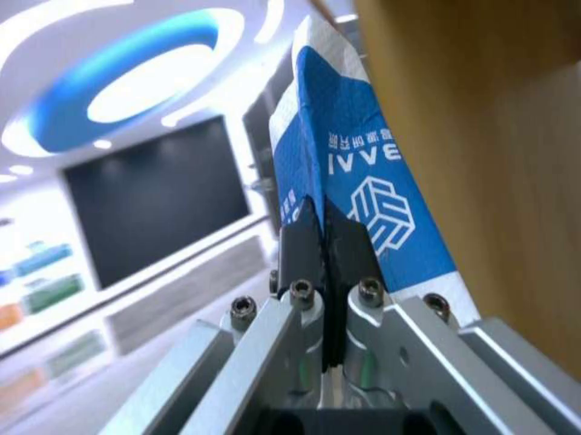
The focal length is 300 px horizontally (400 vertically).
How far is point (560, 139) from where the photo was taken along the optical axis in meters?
0.36

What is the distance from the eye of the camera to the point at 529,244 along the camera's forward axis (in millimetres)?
314

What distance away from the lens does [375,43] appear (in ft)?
0.84

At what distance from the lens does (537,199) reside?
327mm

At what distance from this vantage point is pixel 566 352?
0.34m

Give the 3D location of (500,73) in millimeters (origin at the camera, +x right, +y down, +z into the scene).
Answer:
(222, -114, 308)

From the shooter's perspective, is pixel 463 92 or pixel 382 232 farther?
pixel 463 92

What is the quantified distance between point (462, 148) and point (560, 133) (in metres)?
0.20

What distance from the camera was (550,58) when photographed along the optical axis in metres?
0.36

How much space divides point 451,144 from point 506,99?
103mm

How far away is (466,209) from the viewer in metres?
0.27

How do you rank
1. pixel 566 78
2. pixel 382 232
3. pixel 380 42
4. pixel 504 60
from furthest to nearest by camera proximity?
pixel 566 78
pixel 504 60
pixel 380 42
pixel 382 232

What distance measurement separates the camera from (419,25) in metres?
0.26

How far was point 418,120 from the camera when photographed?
0.25 metres

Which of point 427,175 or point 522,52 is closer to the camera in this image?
point 427,175

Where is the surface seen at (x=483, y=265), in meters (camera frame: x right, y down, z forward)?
(0.184, 0.035, 0.278)

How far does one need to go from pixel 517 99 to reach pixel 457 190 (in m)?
0.13

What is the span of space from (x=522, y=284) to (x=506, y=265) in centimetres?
3.2

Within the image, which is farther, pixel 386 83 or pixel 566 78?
pixel 566 78

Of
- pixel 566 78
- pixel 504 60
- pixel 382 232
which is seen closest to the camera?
pixel 382 232

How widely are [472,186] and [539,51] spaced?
190 mm

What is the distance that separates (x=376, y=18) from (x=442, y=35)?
0.07 metres

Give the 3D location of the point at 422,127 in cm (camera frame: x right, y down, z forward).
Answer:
(11.3, -5.8, 25.4)
